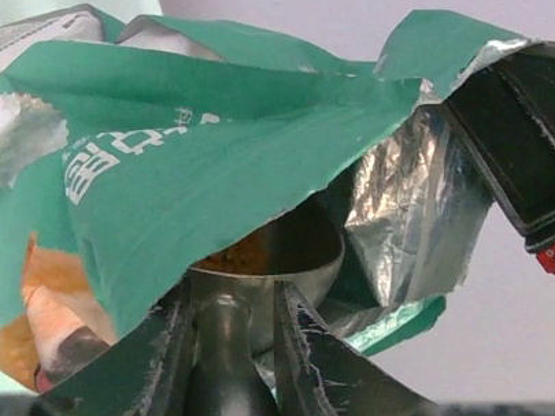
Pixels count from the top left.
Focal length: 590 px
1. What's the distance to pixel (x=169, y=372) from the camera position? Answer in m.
0.089
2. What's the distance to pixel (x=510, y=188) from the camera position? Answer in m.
0.209
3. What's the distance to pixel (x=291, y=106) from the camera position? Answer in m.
0.179
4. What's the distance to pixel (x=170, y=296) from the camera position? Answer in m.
0.129
